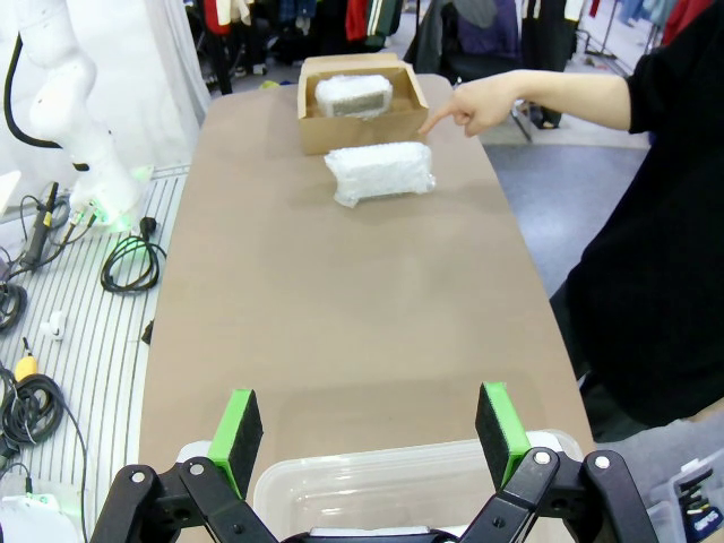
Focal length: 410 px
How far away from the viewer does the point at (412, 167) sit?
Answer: 0.659 m
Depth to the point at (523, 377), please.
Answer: 0.512 m
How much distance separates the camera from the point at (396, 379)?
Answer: 0.519 m
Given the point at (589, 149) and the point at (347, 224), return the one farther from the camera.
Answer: the point at (589, 149)
